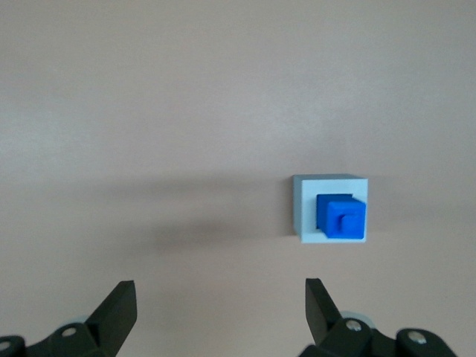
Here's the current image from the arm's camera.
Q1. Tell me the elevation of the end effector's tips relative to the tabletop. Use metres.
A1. 0.327 meters

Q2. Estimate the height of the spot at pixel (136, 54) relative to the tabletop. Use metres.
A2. 0.000 meters

